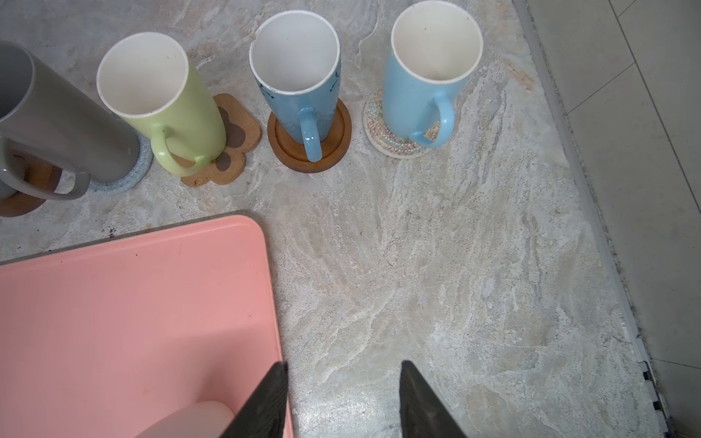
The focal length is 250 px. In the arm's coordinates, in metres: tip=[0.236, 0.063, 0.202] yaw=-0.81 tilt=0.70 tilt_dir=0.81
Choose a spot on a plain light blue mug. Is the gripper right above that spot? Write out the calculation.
Plain light blue mug: at (436, 35)
Spot straight below the gripper: (342, 324)
Error right in the image ≈ 0.101 m
Error up in the image ≈ 0.270 m
Image right, in the arm's axes = (cos(yaw), sin(yaw)) = (cos(-0.81), sin(-0.81)) = (0.689, -0.724)
Image up, in the arm's axes = (-sin(yaw), cos(yaw)) = (0.724, 0.689)
Move = error right × image right + error up × image up = 0.101 × (0.689, -0.724) + 0.270 × (0.724, 0.689) = (0.265, 0.113) m
New position = tip + move = (0.236, 0.063) + (0.265, 0.113) = (0.501, 0.176) m
Length of the move = √(0.265² + 0.113²) = 0.288 m
Lined up (within 0.02 m)? 0.288 ≥ 0.02, so no
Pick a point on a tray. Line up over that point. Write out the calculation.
Tray: at (140, 321)
Spot straight below the gripper: (342, 324)
Error right in the image ≈ -0.236 m
Error up in the image ≈ 0.005 m
Image right, in the arm's axes = (cos(yaw), sin(yaw)) = (cos(-0.81), sin(-0.81)) = (0.689, -0.724)
Image up, in the arm's axes = (-sin(yaw), cos(yaw)) = (0.724, 0.689)
Move = error right × image right + error up × image up = -0.236 × (0.689, -0.724) + 0.005 × (0.724, 0.689) = (-0.159, 0.174) m
New position = tip + move = (0.236, 0.063) + (-0.159, 0.174) = (0.077, 0.237) m
Length of the move = √((-0.159)² + 0.174²) = 0.236 m
Lined up before moving (within 0.02 m)? 0.236 ≥ 0.02, so no
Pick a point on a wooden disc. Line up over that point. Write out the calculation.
Wooden disc: at (290, 152)
Spot straight below the gripper: (342, 324)
Error right in the image ≈ -0.064 m
Error up in the image ≈ 0.198 m
Image right, in the arm's axes = (cos(yaw), sin(yaw)) = (cos(-0.81), sin(-0.81)) = (0.689, -0.724)
Image up, in the arm's axes = (-sin(yaw), cos(yaw)) = (0.724, 0.689)
Move = error right × image right + error up × image up = -0.064 × (0.689, -0.724) + 0.198 × (0.724, 0.689) = (0.099, 0.183) m
New position = tip + move = (0.236, 0.063) + (0.099, 0.183) = (0.335, 0.246) m
Length of the move = √(0.099² + 0.183²) = 0.208 m
Lined up before moving (within 0.02 m)? 0.208 ≥ 0.02, so no
